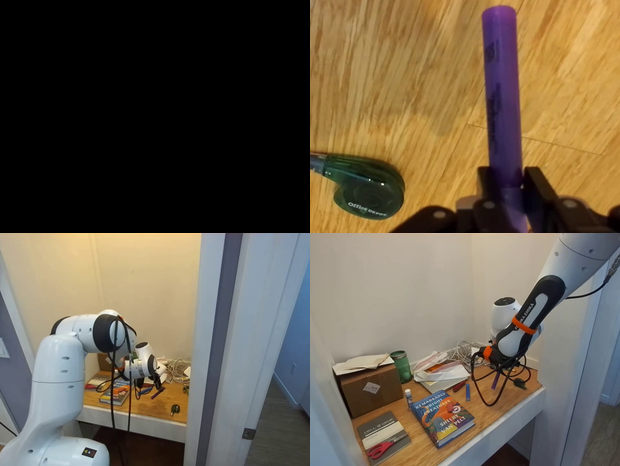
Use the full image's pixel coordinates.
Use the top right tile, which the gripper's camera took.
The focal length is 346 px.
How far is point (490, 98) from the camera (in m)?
0.169
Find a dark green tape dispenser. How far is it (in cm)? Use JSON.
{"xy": [364, 187], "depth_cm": 26.1}
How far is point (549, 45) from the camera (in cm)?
23.9
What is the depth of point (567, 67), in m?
0.252
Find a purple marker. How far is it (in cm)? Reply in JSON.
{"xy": [503, 89], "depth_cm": 16.5}
